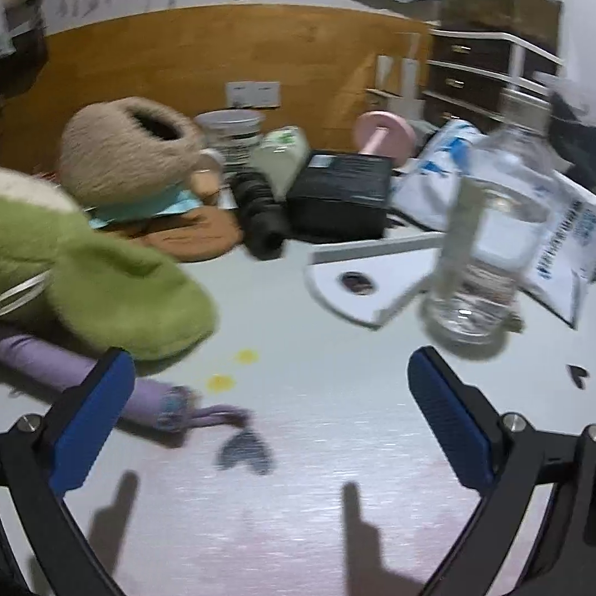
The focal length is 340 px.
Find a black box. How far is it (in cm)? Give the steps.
Location: (337, 201)
Edges: (288, 193), (388, 202)
Apparent span = √((388 − 288)² + (202 − 193)²) = 100 px
True span ≈ 9.3 cm
Distance from the camera = focal length × true span ÷ apparent span = 340 × 9.3 ÷ 100 = 31.6 cm
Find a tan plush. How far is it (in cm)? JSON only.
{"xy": [124, 150], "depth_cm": 28.0}
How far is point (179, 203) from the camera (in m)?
0.33
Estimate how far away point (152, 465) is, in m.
0.14
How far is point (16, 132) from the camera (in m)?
0.96
